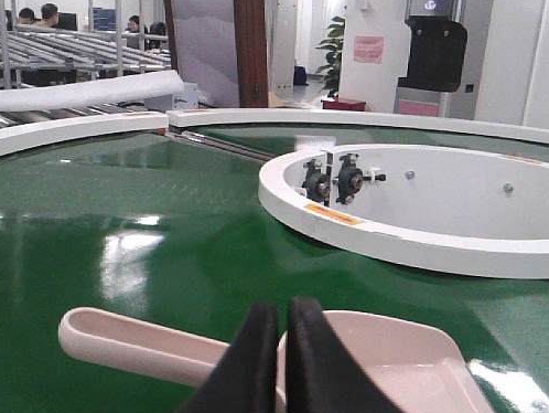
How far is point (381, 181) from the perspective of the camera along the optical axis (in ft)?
3.79

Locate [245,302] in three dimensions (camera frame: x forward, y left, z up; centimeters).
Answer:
(53.9, 2.9, -9.5)

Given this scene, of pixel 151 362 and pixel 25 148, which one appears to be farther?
pixel 25 148

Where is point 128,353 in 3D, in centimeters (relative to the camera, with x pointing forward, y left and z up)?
(29.3, 7.8, -7.9)

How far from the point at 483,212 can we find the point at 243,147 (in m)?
0.55

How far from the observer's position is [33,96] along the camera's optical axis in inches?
65.94

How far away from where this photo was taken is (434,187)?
1164 mm

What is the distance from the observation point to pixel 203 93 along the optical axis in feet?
7.20

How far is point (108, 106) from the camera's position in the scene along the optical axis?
1.74m

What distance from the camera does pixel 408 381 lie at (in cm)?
41.3

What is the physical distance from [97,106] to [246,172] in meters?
0.90

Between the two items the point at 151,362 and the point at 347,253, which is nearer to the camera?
the point at 151,362

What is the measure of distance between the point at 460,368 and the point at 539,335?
0.402 ft

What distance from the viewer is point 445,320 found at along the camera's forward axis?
52.2 cm

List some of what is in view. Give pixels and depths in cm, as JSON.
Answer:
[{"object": "dustpan", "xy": [404, 384], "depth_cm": 41.0}]

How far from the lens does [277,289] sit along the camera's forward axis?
566mm

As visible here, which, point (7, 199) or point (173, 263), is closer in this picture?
point (173, 263)

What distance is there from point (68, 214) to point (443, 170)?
2.519ft
